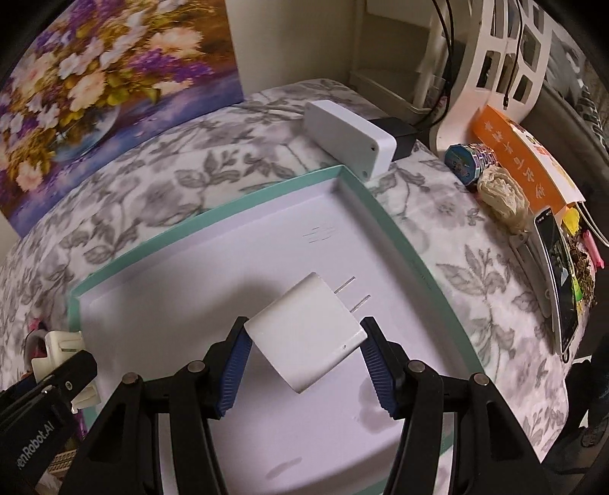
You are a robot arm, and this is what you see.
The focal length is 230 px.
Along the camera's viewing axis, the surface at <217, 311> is 16.4 cm out.
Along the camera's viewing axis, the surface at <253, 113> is 29.2 cm out.
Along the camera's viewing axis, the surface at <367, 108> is 30.3 cm out.
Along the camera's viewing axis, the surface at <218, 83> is 27.0 cm out.
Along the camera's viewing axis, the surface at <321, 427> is 12.7 cm out.
